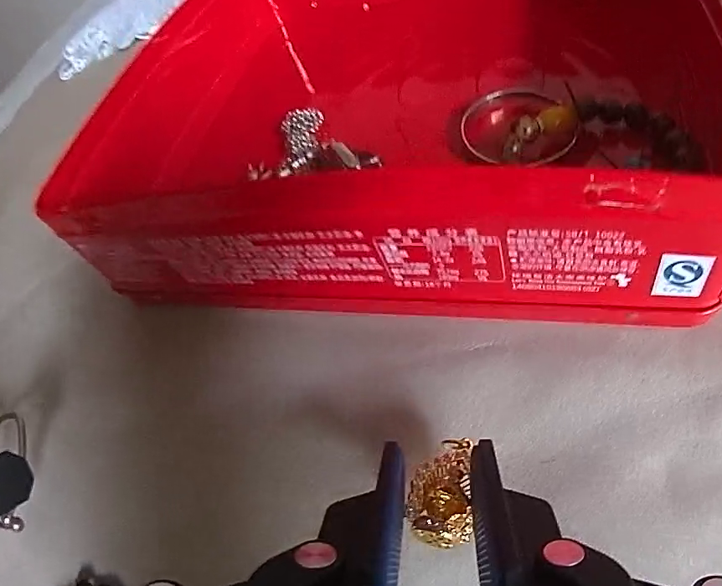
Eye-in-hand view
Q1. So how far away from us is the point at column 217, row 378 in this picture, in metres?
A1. 0.19 m.

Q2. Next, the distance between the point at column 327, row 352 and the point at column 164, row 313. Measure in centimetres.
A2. 8 cm.

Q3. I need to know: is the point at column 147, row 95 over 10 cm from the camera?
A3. Yes.

